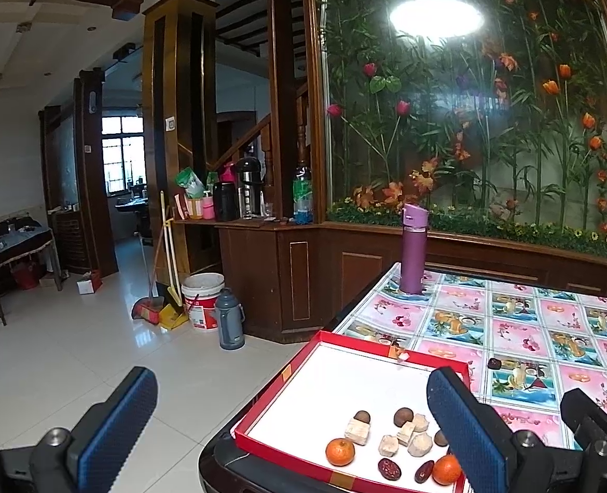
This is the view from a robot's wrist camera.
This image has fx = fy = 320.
The distance of the surface at (x=74, y=346) from the surface at (x=334, y=274) is about 1.86 m.
From the viewpoint of this photo, the surface at (x=297, y=107) is 1.85 m away.
From the look of it, the surface at (x=334, y=274) is 1.79 m from the camera.
The surface at (x=74, y=346) is farther from the camera than the surface at (x=364, y=295) by 0.97 m.
